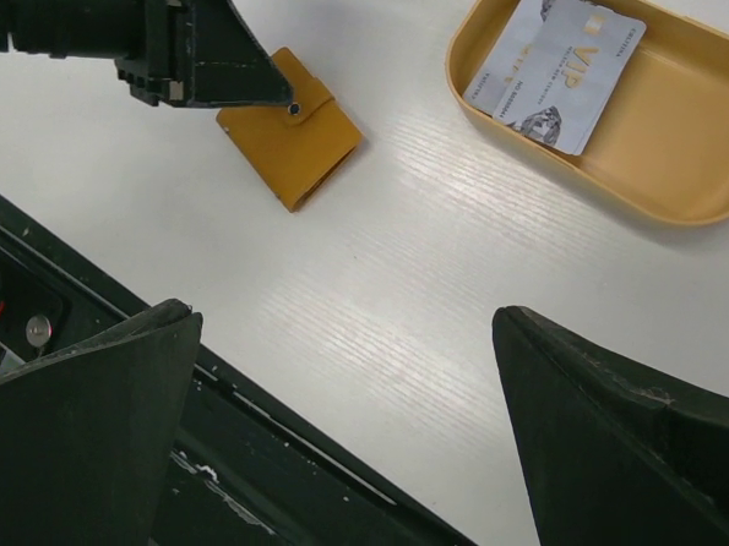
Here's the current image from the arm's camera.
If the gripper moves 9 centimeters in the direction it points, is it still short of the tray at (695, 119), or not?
Yes
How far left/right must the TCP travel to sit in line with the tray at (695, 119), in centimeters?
20.7 centimeters to the right
